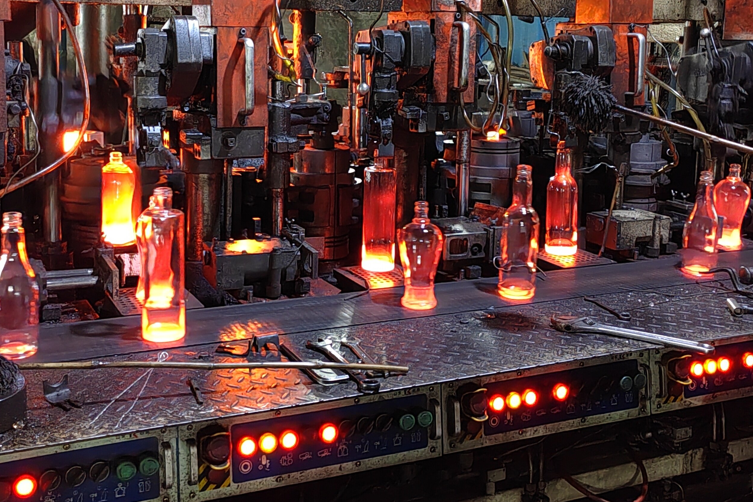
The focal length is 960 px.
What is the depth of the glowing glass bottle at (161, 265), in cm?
191.1
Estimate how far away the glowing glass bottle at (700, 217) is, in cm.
252.2
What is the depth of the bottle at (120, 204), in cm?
220.8
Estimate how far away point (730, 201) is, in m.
2.529
